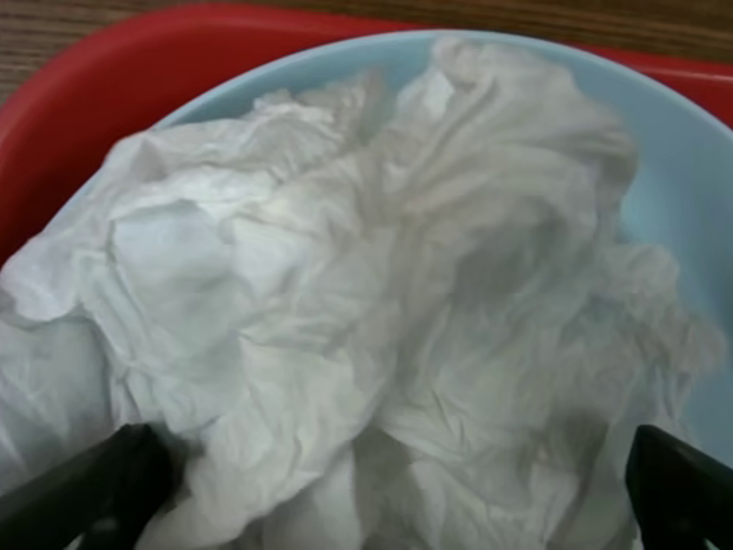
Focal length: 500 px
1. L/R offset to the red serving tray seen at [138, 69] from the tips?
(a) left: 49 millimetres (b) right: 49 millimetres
(a) left: 49 millimetres
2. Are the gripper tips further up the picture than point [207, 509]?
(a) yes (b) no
(a) yes
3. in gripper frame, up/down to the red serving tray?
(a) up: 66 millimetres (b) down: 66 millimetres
(a) up: 66 millimetres
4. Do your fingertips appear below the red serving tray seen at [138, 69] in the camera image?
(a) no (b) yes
(b) yes
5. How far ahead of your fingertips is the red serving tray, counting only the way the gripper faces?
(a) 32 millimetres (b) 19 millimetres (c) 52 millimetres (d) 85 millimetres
(a) 32 millimetres
